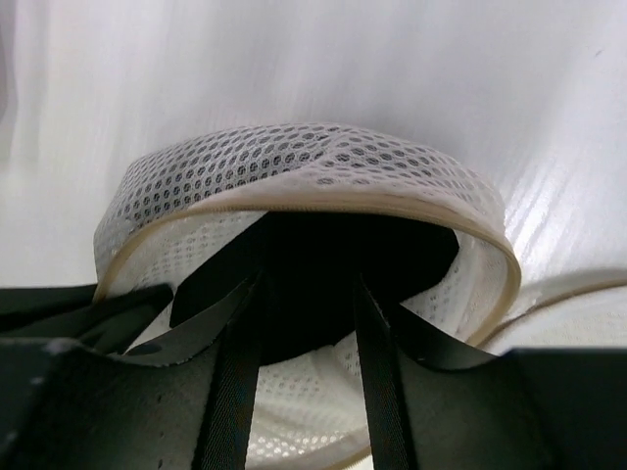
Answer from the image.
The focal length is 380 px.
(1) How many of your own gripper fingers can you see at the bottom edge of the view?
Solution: Two of my gripper fingers are visible at the bottom edge.
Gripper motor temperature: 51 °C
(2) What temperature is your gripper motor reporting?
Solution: My gripper motor is reporting 51 °C.
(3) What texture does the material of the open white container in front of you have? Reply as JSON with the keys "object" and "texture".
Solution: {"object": "open white container", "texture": "mesh with many small holes"}
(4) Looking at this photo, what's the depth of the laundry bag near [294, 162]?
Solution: About 12.3 cm.
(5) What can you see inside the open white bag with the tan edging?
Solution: A dark, black item is inside the open white bag.
